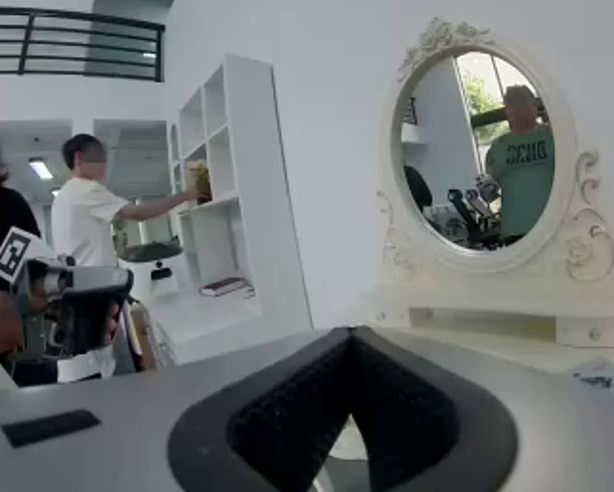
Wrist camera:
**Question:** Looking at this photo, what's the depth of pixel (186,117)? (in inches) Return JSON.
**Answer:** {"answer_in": 63.8}

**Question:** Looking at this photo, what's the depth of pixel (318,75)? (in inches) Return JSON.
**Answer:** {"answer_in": 41.3}

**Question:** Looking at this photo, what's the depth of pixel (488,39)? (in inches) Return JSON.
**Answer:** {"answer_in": 20.5}

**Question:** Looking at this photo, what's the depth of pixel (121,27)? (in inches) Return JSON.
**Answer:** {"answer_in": 103.7}

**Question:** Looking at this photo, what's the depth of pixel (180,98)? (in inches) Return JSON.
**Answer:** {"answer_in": 94.6}

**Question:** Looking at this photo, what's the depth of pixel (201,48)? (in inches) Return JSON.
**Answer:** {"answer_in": 75.5}

